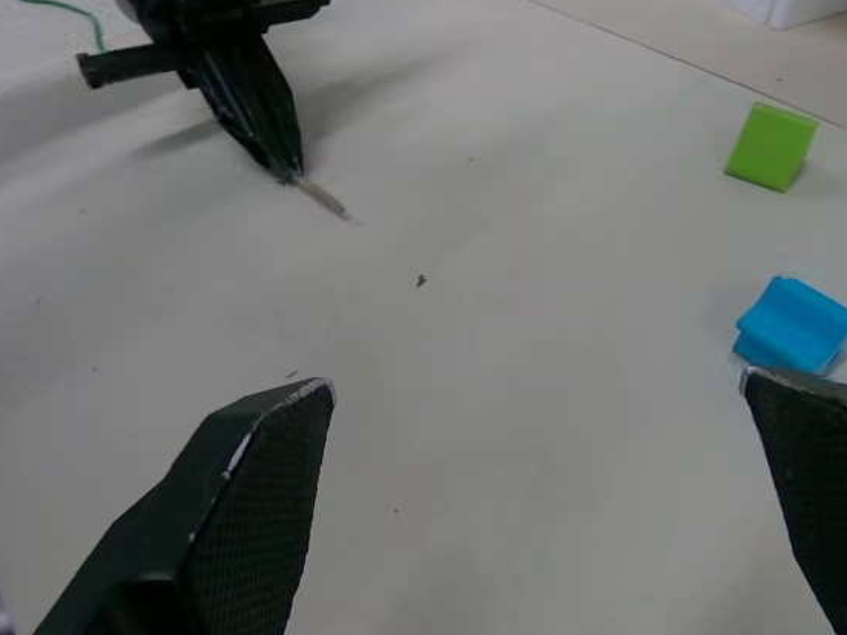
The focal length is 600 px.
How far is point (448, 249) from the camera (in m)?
0.253
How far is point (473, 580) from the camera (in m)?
0.155
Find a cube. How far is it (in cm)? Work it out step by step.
Position in the image: (777, 137)
Edge pixels: (741, 135), (803, 159)
Apparent span = sqrt((803 - 741)^2 + (159 - 135)^2) = 66 px
Real span: about 2.9 cm
Depth = focal length * real span / apparent span = 600 * 2.9 / 66 = 26.4 cm
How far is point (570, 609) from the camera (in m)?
0.150
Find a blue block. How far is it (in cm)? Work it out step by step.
Position in the image: (797, 330)
Edge pixels: (752, 307), (836, 357)
Apparent span = sqrt((836 - 752)^2 + (357 - 307)^2) = 98 px
Real span: about 3.0 cm
Depth = focal length * real span / apparent span = 600 * 3.0 / 98 = 18.4 cm
